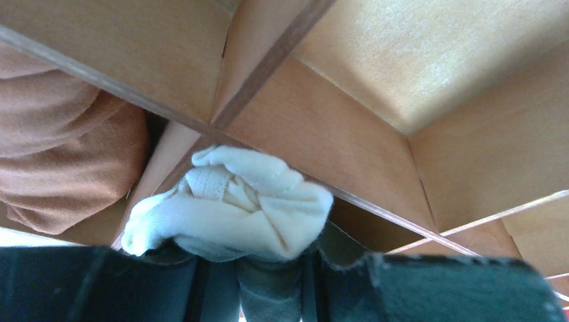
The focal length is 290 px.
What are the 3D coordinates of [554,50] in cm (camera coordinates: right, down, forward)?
(9.0, -3.8, 9.5)

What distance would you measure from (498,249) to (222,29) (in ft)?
0.495

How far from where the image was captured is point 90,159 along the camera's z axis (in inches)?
3.90

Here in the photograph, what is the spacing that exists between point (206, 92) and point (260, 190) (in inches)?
1.02

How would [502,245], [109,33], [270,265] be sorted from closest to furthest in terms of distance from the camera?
[109,33] < [270,265] < [502,245]

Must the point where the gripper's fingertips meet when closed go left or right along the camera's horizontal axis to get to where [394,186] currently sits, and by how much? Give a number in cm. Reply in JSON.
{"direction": "right", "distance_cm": 4.5}

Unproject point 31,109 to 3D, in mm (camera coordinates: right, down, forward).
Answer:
(-61, -14, 70)

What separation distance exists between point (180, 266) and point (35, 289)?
2.0cm

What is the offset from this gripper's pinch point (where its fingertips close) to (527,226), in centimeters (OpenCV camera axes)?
(13.5, 1.6, 0.3)

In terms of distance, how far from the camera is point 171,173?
0.076 meters

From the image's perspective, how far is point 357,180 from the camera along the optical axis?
0.292 ft

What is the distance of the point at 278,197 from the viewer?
7.0 cm

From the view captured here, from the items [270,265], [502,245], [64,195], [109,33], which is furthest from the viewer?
[502,245]

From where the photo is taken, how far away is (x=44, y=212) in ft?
0.345

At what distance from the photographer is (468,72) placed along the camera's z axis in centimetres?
10.2

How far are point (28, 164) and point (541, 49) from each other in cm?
17.0

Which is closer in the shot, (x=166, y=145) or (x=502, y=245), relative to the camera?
(x=166, y=145)

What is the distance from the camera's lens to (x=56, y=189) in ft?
0.333

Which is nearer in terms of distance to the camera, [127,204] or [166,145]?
[166,145]

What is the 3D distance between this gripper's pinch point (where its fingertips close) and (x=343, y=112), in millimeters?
63

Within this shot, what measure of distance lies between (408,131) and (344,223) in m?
0.052

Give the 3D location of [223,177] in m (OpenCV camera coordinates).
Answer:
(-0.014, 0.003, 0.070)

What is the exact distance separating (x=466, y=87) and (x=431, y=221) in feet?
0.170

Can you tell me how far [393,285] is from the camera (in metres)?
0.031

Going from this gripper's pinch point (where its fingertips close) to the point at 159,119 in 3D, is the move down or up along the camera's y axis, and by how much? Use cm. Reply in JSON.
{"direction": "up", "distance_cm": 3.4}

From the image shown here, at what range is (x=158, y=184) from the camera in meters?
0.083
